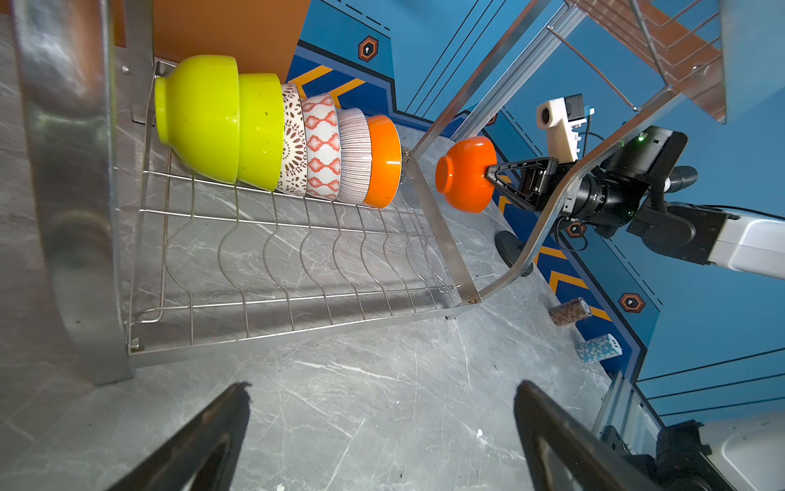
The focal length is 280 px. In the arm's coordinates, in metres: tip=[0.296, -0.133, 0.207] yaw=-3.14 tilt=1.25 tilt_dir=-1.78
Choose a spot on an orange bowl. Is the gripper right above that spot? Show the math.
Orange bowl: at (385, 144)
Spot straight below the gripper: (253, 454)
Offset right in the image ≈ 0.039 m
Offset up in the image ≈ 0.272 m
Image right, in the arm's axes = (cos(yaw), sin(yaw)) = (cos(-3.14), sin(-3.14)) = (-1.000, -0.002)
Image up, in the arm's axes = (-sin(yaw), cos(yaw)) = (0.002, -1.000)
Move = offset right · image right + offset up · image up = 0.039 · (-1.000, -0.002) + 0.272 · (0.002, -1.000) = (-0.038, -0.272) m
Goal = tip + move = (0.296, -0.133) + (-0.038, -0.272) = (0.258, -0.405) m
Length of the move = √((-0.038)² + (-0.272)²) = 0.275 m
Lined up (within 0.02 m)? 0.275 ≥ 0.02, so no
